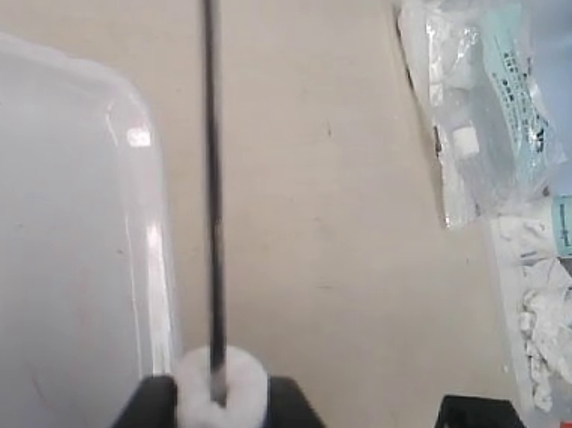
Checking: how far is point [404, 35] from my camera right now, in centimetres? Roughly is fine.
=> Approx. 64 cm
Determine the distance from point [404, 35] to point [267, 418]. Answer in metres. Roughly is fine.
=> Approx. 0.58 m
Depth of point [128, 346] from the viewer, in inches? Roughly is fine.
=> Approx. 11 in
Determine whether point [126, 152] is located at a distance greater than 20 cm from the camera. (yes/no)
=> Yes
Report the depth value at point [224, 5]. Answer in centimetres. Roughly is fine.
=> Approx. 40 cm
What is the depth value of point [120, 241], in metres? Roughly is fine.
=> Approx. 0.29 m
